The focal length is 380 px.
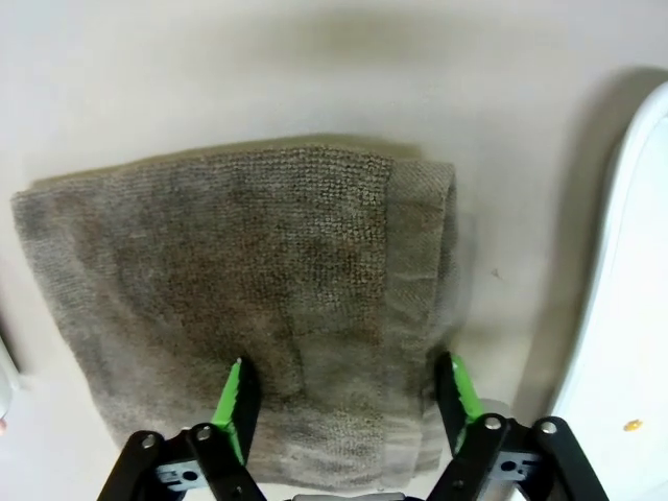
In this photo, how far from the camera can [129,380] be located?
0.150 m

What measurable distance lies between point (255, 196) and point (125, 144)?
53 mm

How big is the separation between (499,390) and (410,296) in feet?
0.271

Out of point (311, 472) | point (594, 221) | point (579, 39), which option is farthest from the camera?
point (311, 472)

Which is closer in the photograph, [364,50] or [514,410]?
[364,50]

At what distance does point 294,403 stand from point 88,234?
0.105 meters

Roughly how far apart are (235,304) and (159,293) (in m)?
0.030

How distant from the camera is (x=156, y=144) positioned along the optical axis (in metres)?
0.116

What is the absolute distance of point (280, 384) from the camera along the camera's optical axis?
14.5cm

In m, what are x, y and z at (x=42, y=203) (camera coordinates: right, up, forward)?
(-0.113, 0.021, 0.116)

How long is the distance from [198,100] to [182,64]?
0.014 metres

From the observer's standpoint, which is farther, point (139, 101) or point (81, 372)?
point (81, 372)

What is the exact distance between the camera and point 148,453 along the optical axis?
8.2cm

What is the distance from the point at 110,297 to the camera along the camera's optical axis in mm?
132

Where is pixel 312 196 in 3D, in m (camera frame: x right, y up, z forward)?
(-0.006, 0.018, 0.112)

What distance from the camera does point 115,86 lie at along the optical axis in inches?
4.22

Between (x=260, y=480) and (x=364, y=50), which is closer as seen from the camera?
(x=364, y=50)

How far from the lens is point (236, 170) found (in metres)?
0.112

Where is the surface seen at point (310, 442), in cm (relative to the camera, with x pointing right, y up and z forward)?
(-1.0, -7.9, 15.1)

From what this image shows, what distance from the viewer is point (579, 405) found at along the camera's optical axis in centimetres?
16.0

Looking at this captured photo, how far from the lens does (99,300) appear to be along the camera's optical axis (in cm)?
13.3

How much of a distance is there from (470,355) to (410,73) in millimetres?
111

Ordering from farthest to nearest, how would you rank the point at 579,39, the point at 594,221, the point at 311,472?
1. the point at 311,472
2. the point at 594,221
3. the point at 579,39
